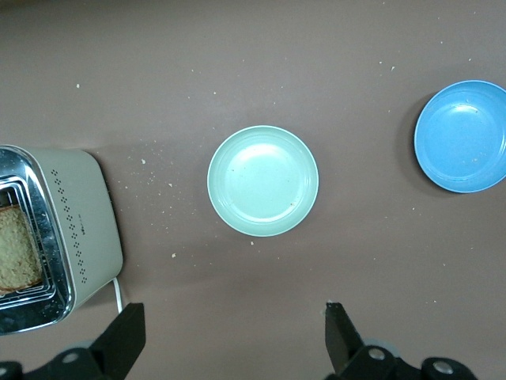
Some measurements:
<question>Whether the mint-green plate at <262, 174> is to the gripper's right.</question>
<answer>Yep.</answer>
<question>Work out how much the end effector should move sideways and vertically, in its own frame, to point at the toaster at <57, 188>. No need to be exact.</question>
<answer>Left 0.26 m, up 0.05 m.</answer>
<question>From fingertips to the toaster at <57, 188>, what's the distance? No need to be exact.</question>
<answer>0.37 m.</answer>
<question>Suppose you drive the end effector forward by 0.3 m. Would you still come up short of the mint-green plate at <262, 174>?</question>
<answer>Yep.</answer>
